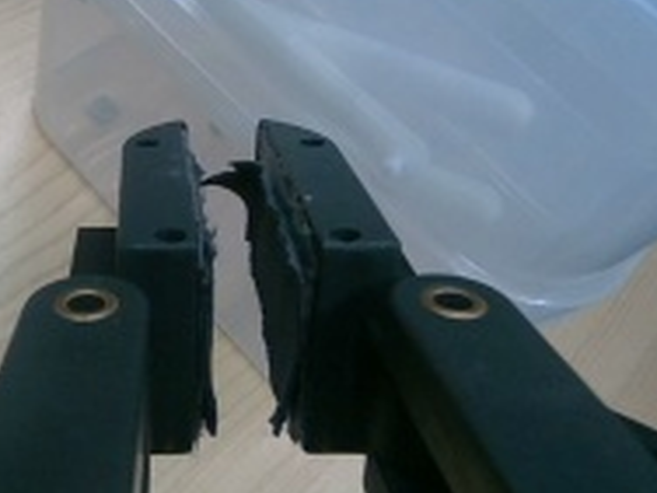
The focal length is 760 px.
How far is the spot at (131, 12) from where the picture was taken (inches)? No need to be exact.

7 inches

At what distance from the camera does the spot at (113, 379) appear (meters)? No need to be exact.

0.06 meters

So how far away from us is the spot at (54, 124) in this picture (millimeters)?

263 millimeters

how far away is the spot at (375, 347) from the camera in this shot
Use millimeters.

84 millimeters

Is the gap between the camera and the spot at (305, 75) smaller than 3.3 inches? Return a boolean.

False

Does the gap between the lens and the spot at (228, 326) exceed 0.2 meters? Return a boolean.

True

